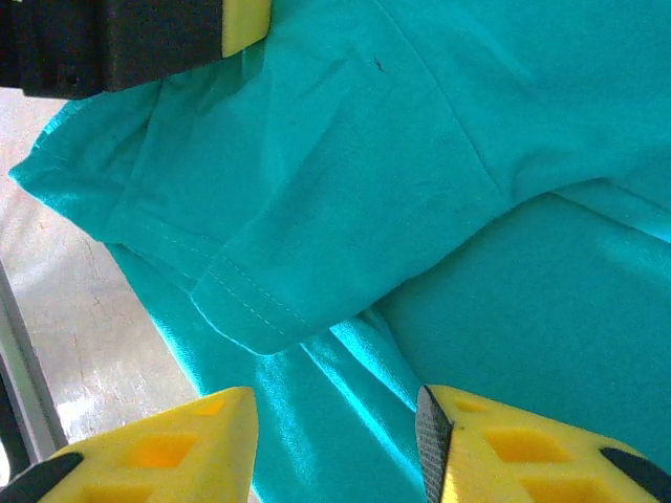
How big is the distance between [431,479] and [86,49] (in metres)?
0.138

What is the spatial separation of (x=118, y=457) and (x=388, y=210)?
3.51 inches

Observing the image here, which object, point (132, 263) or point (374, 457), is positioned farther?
point (132, 263)

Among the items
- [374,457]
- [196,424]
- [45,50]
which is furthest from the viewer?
[374,457]

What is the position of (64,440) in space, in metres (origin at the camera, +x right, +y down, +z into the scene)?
(-0.149, 0.105, 0.228)

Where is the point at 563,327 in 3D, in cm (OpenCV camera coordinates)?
(5.9, 1.9, 10.3)

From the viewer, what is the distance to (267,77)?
144 mm

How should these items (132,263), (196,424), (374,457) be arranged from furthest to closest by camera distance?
(132,263) → (374,457) → (196,424)

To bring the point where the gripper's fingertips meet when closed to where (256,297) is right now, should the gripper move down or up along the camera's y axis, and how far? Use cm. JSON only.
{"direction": "up", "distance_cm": 2.1}

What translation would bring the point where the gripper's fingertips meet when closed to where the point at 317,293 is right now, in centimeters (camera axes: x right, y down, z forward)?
(-0.6, -2.3, 3.2)

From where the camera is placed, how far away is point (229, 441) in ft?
0.235

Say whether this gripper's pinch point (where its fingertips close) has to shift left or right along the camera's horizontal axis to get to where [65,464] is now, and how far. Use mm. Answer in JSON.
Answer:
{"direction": "left", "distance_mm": 41}

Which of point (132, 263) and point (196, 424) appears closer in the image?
point (196, 424)

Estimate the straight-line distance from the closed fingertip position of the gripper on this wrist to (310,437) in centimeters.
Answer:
5.4

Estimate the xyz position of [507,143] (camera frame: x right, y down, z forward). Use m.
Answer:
(0.047, -0.029, 0.109)

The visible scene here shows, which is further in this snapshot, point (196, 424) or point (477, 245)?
point (477, 245)

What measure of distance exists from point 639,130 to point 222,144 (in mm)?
131

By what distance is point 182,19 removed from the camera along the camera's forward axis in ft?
0.386

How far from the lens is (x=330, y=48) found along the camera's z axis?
13.2 centimetres

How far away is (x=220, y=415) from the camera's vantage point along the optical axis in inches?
2.98

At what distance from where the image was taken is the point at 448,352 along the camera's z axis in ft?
0.388

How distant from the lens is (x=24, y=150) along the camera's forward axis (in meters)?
0.287

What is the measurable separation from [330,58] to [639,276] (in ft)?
0.347

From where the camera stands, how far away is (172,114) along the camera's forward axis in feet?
0.575

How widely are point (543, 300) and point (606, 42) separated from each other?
68 mm

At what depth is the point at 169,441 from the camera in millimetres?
71

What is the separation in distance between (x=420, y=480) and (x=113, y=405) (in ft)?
0.536
